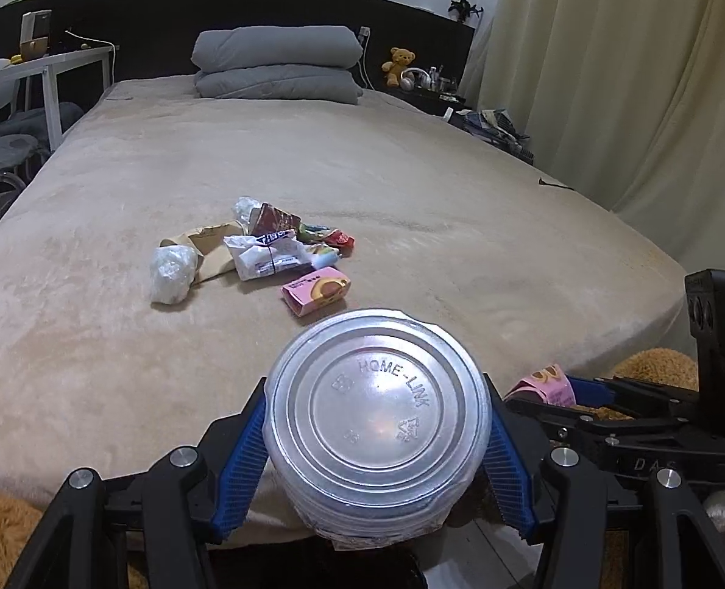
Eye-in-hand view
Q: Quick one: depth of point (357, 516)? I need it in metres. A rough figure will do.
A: Approx. 0.08 m.
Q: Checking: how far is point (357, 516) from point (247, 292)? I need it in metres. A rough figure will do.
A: Approx. 0.33 m.
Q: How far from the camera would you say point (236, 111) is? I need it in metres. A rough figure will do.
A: Approx. 1.03 m.
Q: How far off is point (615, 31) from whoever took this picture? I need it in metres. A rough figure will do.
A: Approx. 1.07 m.
